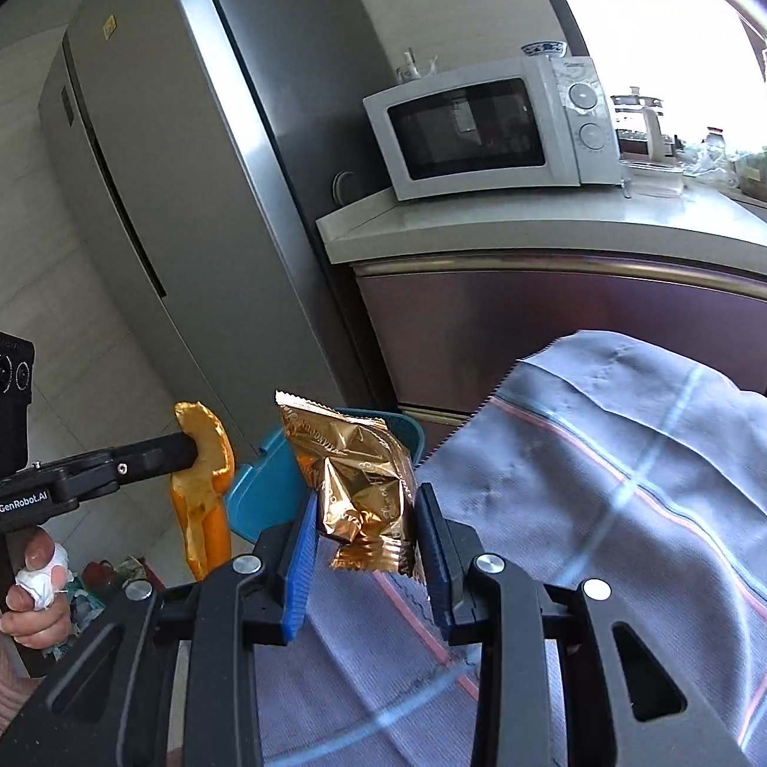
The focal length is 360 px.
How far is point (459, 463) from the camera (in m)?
0.237
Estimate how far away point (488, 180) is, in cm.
51.7
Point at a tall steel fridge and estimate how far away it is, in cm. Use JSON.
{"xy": [157, 206], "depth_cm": 57.8}
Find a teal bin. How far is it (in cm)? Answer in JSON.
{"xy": [269, 490], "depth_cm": 41.2}
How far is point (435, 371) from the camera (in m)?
0.644
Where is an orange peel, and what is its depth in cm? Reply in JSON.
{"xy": [203, 471], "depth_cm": 16.9}
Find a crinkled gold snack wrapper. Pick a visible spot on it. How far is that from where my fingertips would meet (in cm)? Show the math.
Where the fingertips would meet: pixel (368, 507), depth ≈ 12.9 cm
Crinkled gold snack wrapper: pixel (356, 471), depth ≈ 11.7 cm
Forward = object depth − fingertip depth = 11.7 − 12.9 = -1.2 cm
Right of the fingertips ≈ -0.4 cm
Down from the fingertips ≈ -1.6 cm
Straight-line distance = √(forward² + right² + down²) = √((-1.2)² + (-0.4)² + (-1.6)²) = 2.0 cm
